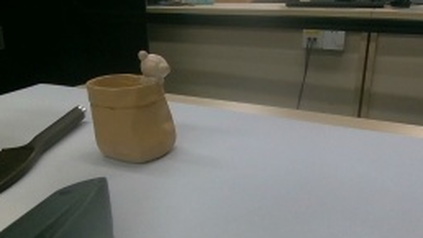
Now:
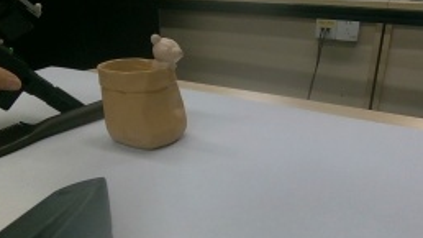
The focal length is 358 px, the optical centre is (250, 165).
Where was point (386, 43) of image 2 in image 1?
[371, 51]
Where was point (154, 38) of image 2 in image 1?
[142, 54]
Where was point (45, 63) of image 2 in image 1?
[33, 80]
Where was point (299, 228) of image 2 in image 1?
[289, 237]
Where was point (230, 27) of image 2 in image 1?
[218, 39]
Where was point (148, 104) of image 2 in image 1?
[137, 118]
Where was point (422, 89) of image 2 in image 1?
[409, 95]
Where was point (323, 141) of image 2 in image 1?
[312, 150]
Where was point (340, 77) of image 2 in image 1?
[328, 86]
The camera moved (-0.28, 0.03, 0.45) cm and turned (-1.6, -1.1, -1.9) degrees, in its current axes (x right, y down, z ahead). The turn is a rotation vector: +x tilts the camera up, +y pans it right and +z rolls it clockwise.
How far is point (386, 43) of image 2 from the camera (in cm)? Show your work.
In image 1: (371, 51)
Lens distortion: small
Without the rotation = (371, 51) rotated by (1.6, 1.1, 1.9) degrees = (384, 43)
Disparity in x = 384 - 386 = -2 px, too small to triangulate
Depth ≈ 139.1 cm
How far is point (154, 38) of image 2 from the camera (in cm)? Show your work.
In image 1: (142, 54)
Lens distortion: small
Without the rotation = (142, 54) rotated by (1.6, 1.1, 1.9) degrees = (152, 40)
Disparity in x = 152 - 154 = -2 px, too small to triangulate
Depth ≈ 34.7 cm
